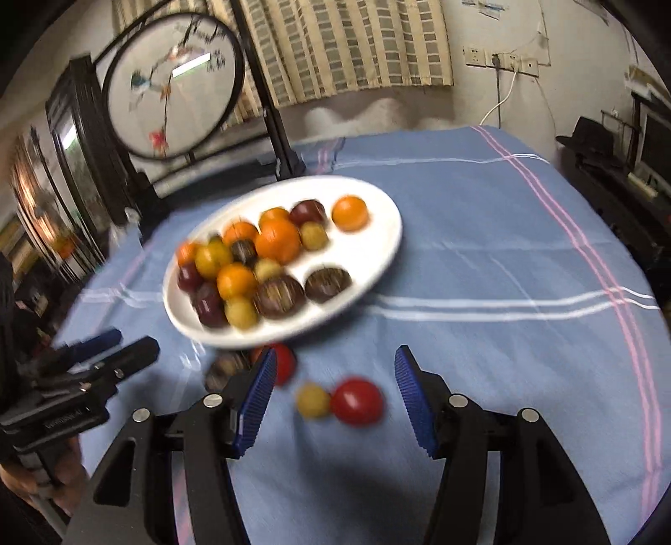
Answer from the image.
In the real world, how wide is the orange at (348, 214)? [m] Just the number.
0.038
Is it the red tomato at (357, 402) or the orange at (348, 214) that's farther from the camera?
orange
Quick one: depth of the white oval plate? [m] Just the number.
0.239
I'm wondering how far the orange at (348, 214) is from the red tomato at (357, 402). [m] Just the number.
0.182
